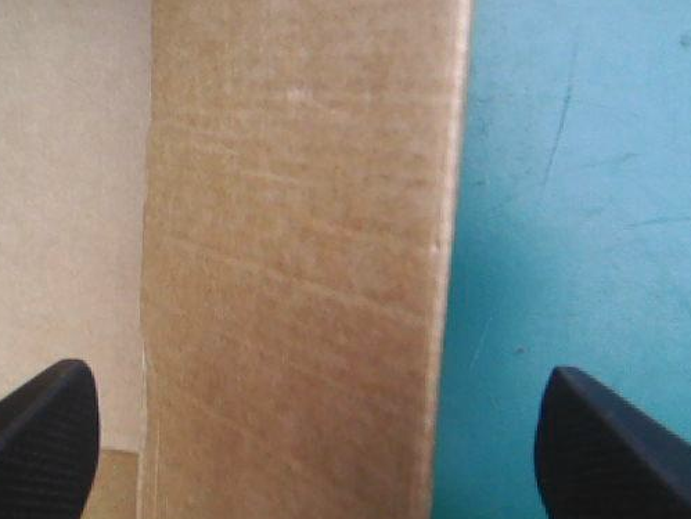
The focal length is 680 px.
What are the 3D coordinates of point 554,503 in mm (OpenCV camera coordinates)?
(35, 40, 118)

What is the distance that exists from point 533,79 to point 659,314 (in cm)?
8.4

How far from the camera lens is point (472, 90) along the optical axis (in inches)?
8.73

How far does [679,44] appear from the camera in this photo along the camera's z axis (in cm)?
21.4

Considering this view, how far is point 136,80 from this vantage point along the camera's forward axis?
0.761ft

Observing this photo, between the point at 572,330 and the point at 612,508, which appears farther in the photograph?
the point at 572,330

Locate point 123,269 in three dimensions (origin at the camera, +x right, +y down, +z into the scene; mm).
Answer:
(-79, 3, 241)

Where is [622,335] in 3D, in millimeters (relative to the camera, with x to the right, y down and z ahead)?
(88, 24, 226)

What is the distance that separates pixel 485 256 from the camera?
0.228m

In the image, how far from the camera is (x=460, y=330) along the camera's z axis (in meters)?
0.232

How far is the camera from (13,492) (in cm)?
9.1

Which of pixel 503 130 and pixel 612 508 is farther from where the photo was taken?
pixel 503 130

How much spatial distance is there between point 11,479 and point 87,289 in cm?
16.1

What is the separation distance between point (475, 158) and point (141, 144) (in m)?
0.114

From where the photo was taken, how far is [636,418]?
0.338 ft

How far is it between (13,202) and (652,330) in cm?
22.2

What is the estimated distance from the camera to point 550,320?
0.749 feet

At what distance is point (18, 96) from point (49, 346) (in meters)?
0.091

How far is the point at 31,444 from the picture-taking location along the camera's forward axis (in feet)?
0.311

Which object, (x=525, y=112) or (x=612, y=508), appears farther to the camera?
(x=525, y=112)

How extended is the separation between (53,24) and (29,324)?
0.353 feet
